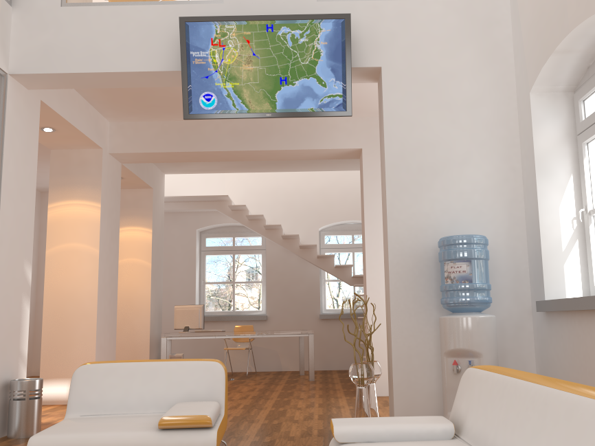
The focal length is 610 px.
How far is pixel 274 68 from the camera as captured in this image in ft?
16.4

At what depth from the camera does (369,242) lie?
24.1 feet

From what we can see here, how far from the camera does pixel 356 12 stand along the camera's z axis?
522 cm

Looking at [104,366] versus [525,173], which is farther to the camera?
[525,173]

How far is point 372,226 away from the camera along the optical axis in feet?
24.2

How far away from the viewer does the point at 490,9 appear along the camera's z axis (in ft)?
17.0

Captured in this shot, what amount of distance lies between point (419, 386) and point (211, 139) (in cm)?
425

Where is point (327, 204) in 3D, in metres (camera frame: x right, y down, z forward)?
(0.57, -0.35, 11.46)

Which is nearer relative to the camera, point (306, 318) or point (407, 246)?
point (407, 246)

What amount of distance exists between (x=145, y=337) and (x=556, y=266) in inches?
258

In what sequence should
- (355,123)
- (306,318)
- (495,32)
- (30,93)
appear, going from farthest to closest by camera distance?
(306,318), (355,123), (30,93), (495,32)

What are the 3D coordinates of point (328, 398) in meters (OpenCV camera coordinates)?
(0.35, 2.02, 7.00)

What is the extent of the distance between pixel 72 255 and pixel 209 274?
6.28m

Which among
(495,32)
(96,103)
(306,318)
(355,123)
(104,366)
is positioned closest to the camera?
(104,366)

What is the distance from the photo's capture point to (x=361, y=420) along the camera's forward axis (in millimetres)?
2768

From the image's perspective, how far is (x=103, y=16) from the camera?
529cm

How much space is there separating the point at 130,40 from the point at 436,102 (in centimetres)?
264

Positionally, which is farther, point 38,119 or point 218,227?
point 218,227

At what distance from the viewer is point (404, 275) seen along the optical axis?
484cm

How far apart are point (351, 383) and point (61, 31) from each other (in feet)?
19.0

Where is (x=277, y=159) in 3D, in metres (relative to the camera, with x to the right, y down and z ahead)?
(-0.26, -0.83, 8.04)

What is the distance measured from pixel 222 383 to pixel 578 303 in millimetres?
2246

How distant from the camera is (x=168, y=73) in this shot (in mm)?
5254
